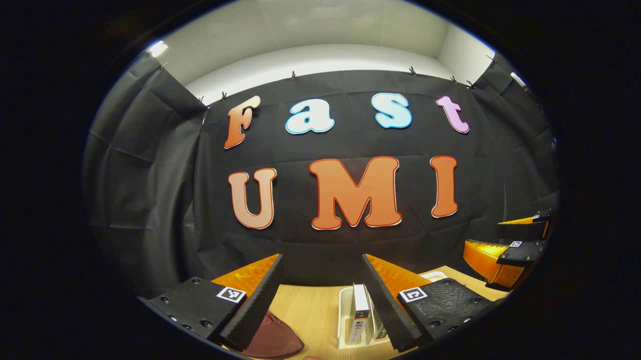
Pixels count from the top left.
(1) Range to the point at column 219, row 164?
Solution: 69.3 cm
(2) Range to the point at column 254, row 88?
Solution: 68.2 cm
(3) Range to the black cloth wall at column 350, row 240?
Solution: 58.0 cm
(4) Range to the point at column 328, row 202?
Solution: 58.4 cm
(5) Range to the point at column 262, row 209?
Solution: 62.1 cm
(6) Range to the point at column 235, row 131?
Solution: 67.5 cm
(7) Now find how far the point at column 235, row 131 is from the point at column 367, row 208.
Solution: 72.9 cm
